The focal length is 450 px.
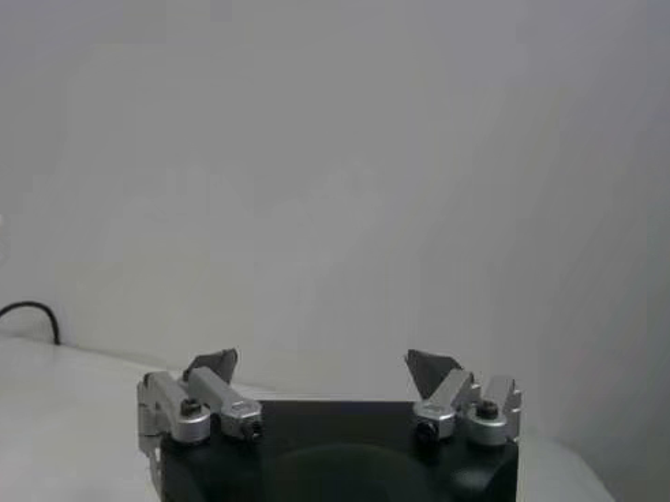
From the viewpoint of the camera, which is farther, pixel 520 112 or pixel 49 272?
pixel 49 272

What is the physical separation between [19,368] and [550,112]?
2.070 feet

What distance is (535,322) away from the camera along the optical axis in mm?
486

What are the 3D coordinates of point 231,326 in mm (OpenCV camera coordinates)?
(-126, 91, 530)

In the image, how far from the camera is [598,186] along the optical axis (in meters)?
0.46

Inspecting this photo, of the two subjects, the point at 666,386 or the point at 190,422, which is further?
the point at 666,386

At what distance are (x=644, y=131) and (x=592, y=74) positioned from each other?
7.5 centimetres

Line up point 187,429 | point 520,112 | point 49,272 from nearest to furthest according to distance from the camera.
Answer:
point 187,429
point 520,112
point 49,272

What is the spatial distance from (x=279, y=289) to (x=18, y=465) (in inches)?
11.43

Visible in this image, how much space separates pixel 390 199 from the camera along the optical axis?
49.2 centimetres

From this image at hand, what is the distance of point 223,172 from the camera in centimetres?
51.6

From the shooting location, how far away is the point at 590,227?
1.540 feet

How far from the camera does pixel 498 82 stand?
1.531ft

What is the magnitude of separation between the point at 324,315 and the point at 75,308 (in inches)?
12.86

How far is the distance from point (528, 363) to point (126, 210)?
497mm

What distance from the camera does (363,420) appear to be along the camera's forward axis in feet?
0.51

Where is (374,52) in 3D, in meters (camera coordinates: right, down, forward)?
(0.041, -0.211, 0.480)

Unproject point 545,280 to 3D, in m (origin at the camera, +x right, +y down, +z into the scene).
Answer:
(0.217, 0.030, 0.480)

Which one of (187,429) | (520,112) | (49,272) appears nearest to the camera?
(187,429)

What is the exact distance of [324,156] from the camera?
1.630ft

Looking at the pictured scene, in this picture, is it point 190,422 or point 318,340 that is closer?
point 190,422

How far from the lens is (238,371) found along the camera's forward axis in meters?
0.53

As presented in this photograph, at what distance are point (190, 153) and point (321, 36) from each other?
199 mm
